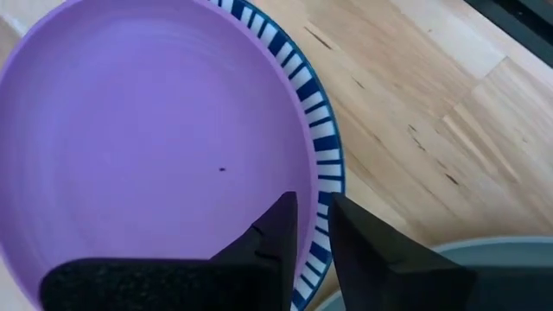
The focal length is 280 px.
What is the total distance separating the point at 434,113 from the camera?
0.140m

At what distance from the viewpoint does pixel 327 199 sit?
130 millimetres

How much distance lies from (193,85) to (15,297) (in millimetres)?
214

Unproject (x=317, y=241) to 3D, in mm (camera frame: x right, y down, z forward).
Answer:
(18, 40, 134)

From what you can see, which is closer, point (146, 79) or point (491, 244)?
point (491, 244)

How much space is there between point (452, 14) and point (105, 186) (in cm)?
21.5

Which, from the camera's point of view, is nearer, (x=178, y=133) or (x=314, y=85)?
(x=314, y=85)

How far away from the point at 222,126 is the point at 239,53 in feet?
0.129

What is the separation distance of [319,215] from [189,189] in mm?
77

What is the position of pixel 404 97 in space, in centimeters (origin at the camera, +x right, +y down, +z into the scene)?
(6.4, -3.1, 14.2)

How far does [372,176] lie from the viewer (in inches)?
5.81

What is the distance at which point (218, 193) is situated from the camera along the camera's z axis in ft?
0.518

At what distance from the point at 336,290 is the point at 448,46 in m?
0.138

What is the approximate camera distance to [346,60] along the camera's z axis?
0.147 meters

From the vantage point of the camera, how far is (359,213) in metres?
0.084

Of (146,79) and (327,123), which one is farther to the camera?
(146,79)

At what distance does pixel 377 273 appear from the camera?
0.197 ft

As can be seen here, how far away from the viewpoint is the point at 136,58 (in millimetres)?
159

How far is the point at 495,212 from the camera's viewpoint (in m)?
0.136

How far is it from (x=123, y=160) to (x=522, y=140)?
0.215 meters

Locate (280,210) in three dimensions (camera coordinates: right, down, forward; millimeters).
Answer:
(0, 16, 88)
